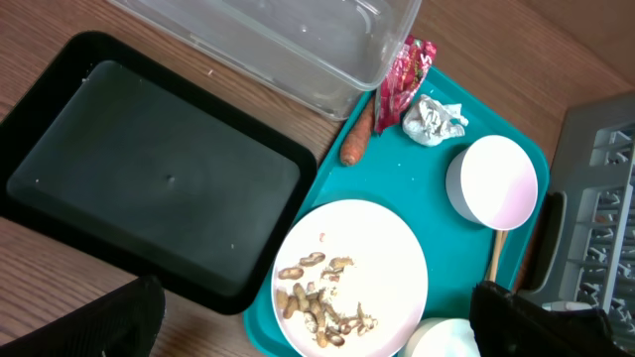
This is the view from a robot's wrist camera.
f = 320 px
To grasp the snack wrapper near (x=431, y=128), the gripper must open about 5.5 centimeters.
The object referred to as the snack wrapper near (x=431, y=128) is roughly 7.7 centimeters long.
